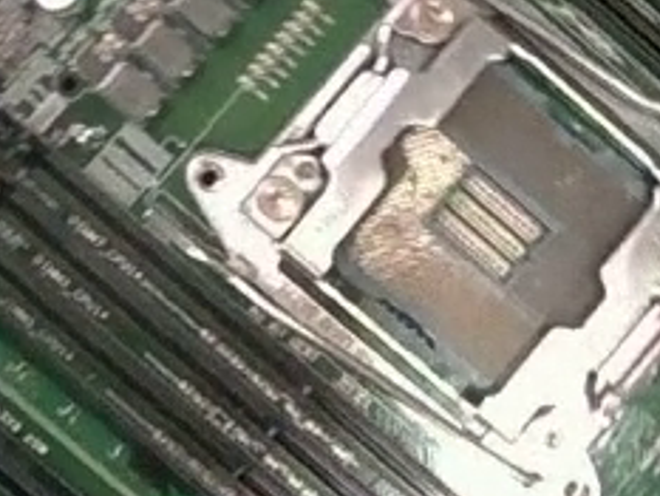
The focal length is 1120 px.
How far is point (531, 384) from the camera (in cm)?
21.3
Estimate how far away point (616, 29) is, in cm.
21.6
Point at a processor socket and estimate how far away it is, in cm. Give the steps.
Pixel: (482, 219)
Edge pixels: (374, 379), (599, 55)
Span in the image = √((599 − 374)² + (379 − 55)²) = 394 px
True span ≈ 7.6 cm
Distance = focal length × true span / span in the image = 1120 × 7.6 / 394 = 21.6 cm
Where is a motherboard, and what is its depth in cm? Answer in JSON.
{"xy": [287, 114], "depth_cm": 21.7}
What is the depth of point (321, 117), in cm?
21.4
